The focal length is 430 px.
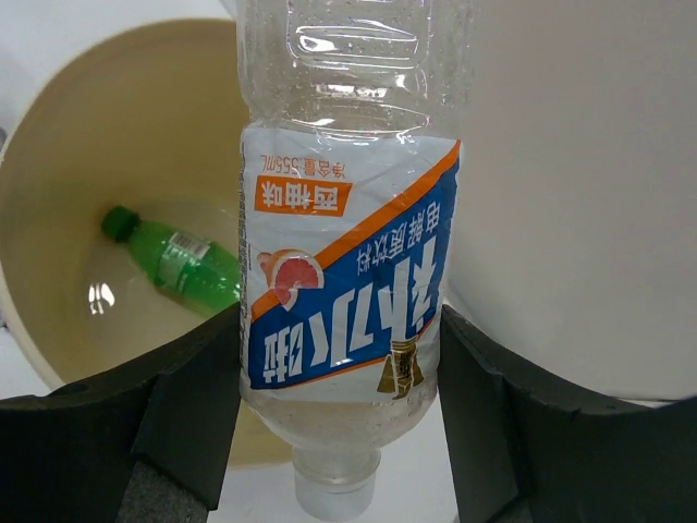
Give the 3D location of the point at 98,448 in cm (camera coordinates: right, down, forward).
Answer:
(-3.8, 2.8, 6.2)

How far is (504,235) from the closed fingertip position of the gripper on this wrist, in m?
0.43

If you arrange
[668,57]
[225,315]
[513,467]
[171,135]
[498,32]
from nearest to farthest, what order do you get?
[513,467] < [225,315] < [171,135] < [668,57] < [498,32]

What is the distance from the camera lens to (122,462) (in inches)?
2.69

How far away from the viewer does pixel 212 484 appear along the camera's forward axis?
0.11m

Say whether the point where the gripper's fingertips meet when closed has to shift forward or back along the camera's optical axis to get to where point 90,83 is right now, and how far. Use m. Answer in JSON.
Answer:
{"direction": "forward", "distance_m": 0.054}

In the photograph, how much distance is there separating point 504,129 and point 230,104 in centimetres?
28.8

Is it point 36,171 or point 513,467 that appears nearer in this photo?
point 513,467

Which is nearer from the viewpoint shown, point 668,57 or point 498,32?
point 668,57

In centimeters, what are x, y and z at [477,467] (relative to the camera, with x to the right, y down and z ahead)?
(2.6, 4.5, 9.2)

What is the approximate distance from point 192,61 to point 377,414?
22.6cm

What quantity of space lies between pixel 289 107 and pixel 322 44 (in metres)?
0.02

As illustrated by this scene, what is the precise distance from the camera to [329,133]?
0.10m

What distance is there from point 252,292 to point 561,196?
429 mm

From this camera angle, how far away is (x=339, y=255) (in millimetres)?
102

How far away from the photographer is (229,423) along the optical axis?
122 millimetres

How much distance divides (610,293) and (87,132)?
516 millimetres

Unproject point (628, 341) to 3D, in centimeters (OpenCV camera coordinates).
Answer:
(32.5, 10.0, 50.7)

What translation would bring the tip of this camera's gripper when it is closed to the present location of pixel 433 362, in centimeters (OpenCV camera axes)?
(2.7, 1.0, -2.9)

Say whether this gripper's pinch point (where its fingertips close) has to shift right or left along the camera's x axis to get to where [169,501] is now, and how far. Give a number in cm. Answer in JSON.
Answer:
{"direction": "left", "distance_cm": 3.2}

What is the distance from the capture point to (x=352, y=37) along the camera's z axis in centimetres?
10.7

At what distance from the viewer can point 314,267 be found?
10.2 cm

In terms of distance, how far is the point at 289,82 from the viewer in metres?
0.11

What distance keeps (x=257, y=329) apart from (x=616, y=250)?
45.4cm

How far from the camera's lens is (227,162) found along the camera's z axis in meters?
0.36

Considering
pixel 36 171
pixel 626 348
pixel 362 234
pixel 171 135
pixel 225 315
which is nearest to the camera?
pixel 362 234

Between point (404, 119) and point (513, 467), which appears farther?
point (404, 119)
